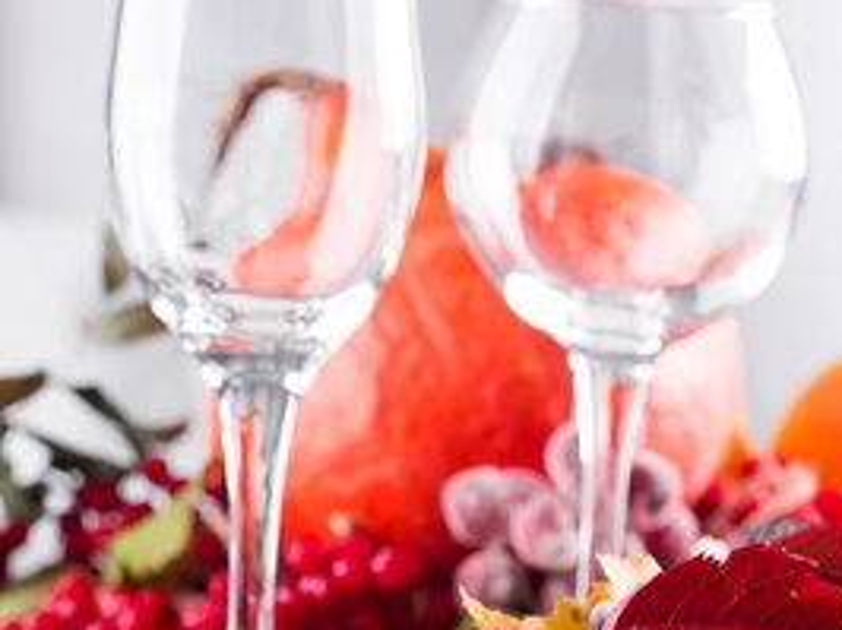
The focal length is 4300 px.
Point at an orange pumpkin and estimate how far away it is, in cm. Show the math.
Position in the image: (466, 387)
Edge pixels: (308, 394), (739, 381)
Size in pixels = √((739 − 308)² + (394 − 381)²) = 431 px
Real size ≈ 10.8 cm
Distance = focal length × real size / size in pixels = 4300 × 10.8 / 431 = 107.7 cm
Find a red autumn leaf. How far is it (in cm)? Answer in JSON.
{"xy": [745, 606], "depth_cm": 75.1}
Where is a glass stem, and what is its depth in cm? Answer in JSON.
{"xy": [251, 542], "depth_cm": 83.4}
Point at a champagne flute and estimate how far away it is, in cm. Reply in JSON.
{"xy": [261, 121], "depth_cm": 82.3}
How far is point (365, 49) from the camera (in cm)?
80.9
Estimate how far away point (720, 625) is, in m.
0.753
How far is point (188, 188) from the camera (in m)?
0.816
